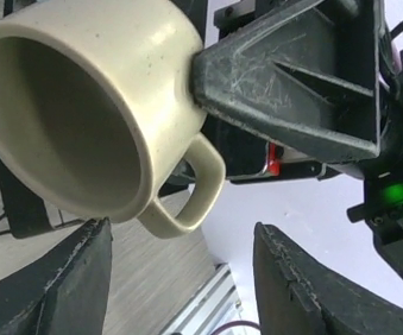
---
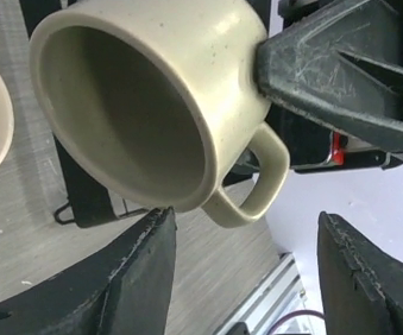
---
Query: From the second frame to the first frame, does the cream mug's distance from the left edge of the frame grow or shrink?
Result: Shrink.
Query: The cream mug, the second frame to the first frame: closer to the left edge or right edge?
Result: Left edge.
